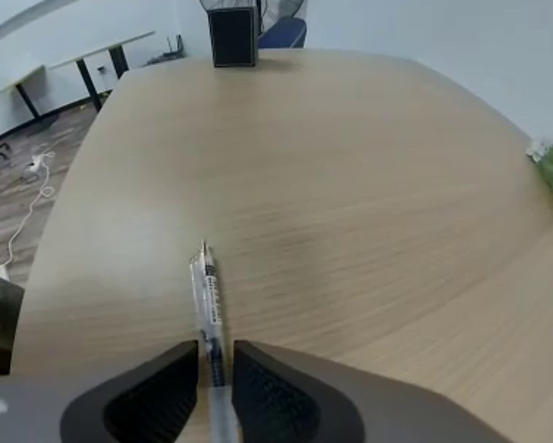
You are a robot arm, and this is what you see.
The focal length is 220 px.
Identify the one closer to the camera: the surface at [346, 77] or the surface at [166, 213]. surface at [166, 213]
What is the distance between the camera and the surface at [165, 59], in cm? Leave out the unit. 207
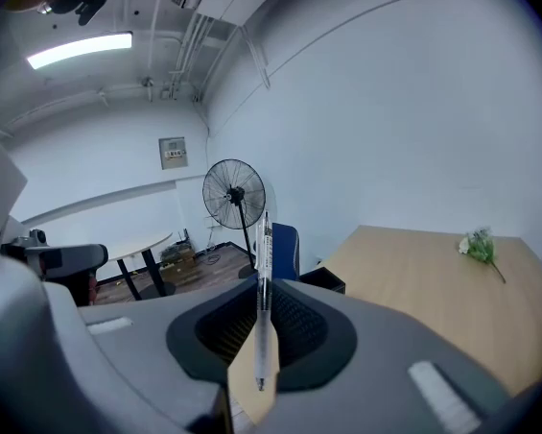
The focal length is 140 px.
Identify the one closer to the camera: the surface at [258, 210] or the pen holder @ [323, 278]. pen holder @ [323, 278]
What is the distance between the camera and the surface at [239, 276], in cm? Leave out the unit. 177
